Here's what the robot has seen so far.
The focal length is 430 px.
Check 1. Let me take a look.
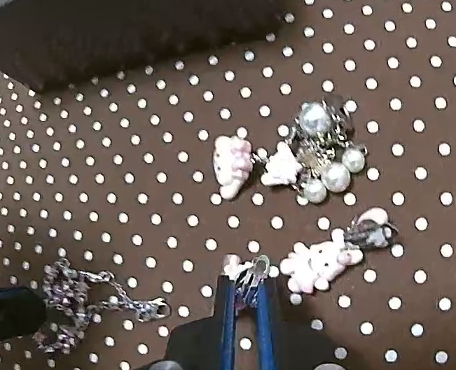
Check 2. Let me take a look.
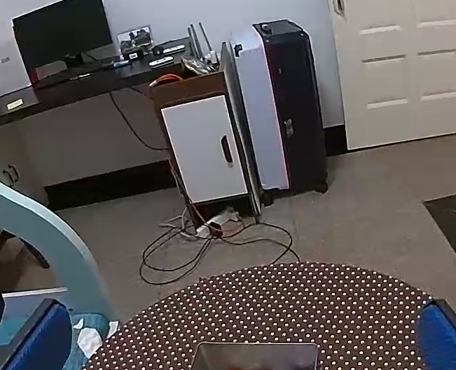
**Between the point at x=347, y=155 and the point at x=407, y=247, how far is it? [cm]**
I get 85.6cm.

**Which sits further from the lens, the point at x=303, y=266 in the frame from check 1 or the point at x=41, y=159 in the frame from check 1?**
The point at x=41, y=159 in the frame from check 1.

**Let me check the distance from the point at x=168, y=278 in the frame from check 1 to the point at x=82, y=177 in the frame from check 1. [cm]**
That's roughly 7.1cm.

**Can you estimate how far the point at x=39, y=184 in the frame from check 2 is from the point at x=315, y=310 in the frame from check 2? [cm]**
It's about 236.4cm.

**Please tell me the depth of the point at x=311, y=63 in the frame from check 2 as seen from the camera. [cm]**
About 178.8cm.

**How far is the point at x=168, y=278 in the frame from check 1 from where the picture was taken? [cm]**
It's about 17.1cm away.

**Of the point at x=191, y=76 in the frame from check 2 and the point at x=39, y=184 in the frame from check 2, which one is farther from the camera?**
the point at x=39, y=184 in the frame from check 2

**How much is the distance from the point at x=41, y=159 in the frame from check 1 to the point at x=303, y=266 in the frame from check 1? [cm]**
roughly 15.1cm

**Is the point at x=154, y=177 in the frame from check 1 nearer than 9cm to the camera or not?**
no

